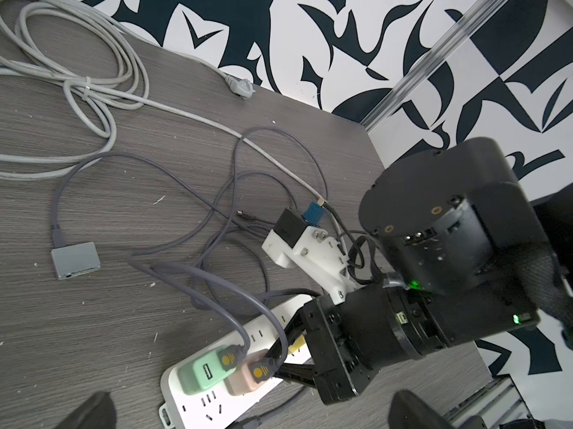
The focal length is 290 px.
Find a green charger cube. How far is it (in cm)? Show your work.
Position in the image: (203, 371)
Edge pixels: (181, 385), (235, 357)
Span in the image = √((235 − 181)² + (385 − 357)²) = 61 px
True span ≈ 5.9 cm
Distance from the camera = focal length × true span / span in the image = 290 × 5.9 / 61 = 28.0 cm
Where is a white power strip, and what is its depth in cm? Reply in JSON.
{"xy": [200, 414], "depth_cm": 27.4}
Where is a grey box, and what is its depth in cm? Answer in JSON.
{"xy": [77, 257], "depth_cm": 29.5}
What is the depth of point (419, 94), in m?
0.826
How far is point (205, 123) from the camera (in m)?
0.508
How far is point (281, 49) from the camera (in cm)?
65.4
